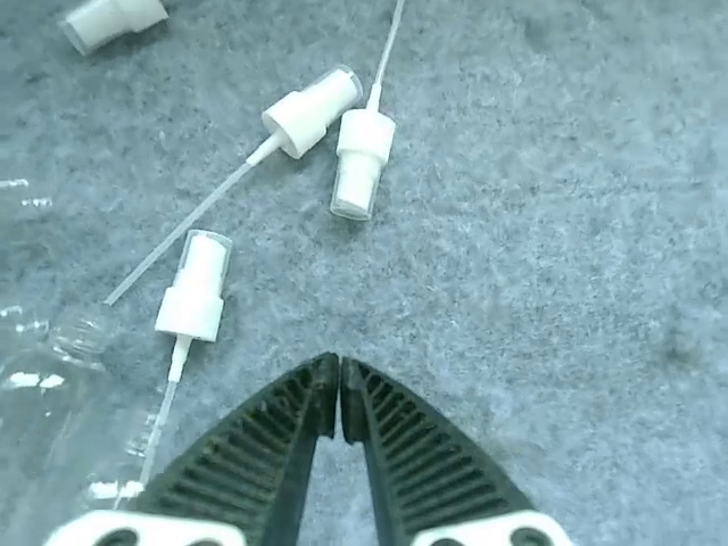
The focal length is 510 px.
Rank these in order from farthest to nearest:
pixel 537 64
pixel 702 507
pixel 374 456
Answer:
pixel 537 64 > pixel 702 507 > pixel 374 456

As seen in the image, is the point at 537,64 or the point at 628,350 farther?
the point at 537,64

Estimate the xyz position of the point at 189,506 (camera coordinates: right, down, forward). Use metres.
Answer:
(-0.029, 0.036, 0.079)

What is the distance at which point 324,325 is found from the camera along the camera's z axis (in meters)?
0.210

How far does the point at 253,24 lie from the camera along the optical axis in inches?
9.22

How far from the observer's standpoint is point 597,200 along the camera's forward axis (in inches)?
8.91

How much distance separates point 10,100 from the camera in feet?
0.726

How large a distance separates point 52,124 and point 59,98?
0.012m

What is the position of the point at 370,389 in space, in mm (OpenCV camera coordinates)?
(-2, 26, 115)

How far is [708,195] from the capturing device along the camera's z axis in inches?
9.03

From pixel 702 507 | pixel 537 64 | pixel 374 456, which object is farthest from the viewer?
pixel 537 64

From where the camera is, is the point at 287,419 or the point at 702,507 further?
the point at 702,507

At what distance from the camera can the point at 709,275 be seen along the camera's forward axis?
222mm

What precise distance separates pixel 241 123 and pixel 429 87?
85mm

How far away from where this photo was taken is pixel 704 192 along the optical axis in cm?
23.0

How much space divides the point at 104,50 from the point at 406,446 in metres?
0.225

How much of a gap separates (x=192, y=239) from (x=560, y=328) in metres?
0.153

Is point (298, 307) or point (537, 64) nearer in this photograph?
point (298, 307)

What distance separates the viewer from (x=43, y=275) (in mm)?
208

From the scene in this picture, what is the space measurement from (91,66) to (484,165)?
178mm

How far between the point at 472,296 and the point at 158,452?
0.455 feet

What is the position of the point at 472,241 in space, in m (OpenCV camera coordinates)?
(0.041, -0.014, 0.219)

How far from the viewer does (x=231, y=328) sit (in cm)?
20.9
